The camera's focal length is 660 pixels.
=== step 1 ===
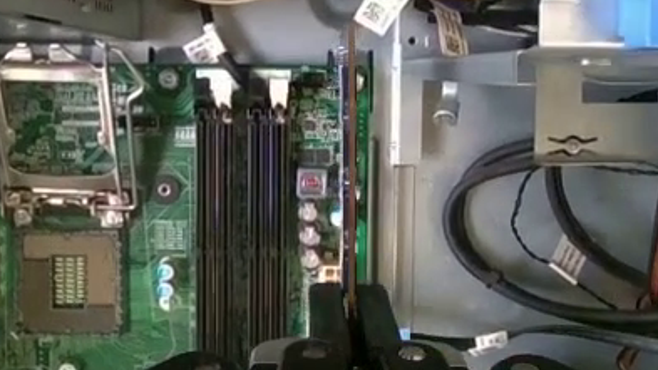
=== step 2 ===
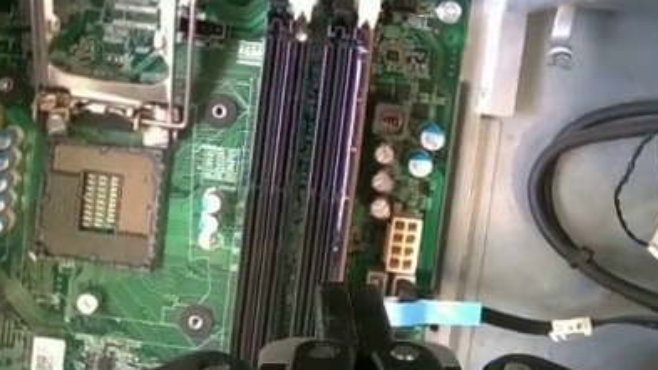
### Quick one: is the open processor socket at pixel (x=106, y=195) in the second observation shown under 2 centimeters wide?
No

